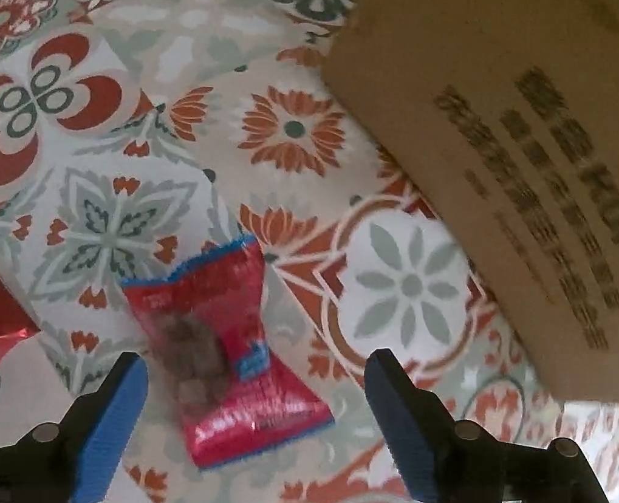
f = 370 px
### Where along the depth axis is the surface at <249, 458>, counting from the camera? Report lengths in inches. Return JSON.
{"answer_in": 5.4}

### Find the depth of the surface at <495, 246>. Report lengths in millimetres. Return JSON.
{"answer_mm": 161}

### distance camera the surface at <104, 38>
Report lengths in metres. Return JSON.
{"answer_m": 0.161}

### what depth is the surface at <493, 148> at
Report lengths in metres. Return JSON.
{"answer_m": 0.130}

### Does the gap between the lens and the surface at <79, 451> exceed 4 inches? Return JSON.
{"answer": false}

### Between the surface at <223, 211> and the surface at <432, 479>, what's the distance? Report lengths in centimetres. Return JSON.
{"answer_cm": 12.9}

